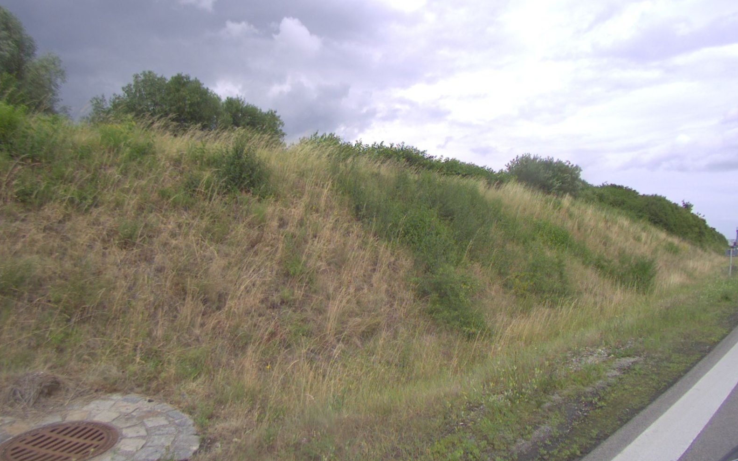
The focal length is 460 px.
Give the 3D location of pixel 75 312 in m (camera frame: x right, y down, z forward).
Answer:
(-3.36, 0.91, 5.14)

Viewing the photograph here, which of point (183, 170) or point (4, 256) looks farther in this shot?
point (183, 170)

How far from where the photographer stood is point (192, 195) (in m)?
8.69

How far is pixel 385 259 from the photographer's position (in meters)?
9.89

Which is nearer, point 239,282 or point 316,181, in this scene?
point 239,282

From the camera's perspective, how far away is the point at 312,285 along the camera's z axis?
8.00m

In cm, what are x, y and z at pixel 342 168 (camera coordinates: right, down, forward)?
(-75, -164, 1278)

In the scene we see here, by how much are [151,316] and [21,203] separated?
8.89 feet

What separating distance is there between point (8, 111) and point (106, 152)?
1.55 metres

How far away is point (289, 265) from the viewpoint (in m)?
8.04

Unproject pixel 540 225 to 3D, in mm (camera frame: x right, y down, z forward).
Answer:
(6779, -166, 18676)

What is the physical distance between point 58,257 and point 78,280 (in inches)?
37.5

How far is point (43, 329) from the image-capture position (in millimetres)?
4573

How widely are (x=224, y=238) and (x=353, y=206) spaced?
423 centimetres

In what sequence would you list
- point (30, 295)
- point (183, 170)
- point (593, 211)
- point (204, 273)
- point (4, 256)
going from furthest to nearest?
1. point (593, 211)
2. point (183, 170)
3. point (204, 273)
4. point (4, 256)
5. point (30, 295)

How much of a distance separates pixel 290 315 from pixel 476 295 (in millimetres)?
5206

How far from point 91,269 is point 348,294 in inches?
163

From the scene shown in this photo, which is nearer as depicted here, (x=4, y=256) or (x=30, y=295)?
(x=30, y=295)

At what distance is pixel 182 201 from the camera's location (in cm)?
821

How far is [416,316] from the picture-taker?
28.5 feet

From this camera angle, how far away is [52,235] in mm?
6115

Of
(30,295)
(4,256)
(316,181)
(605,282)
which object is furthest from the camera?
(605,282)

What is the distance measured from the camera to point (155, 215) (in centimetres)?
759
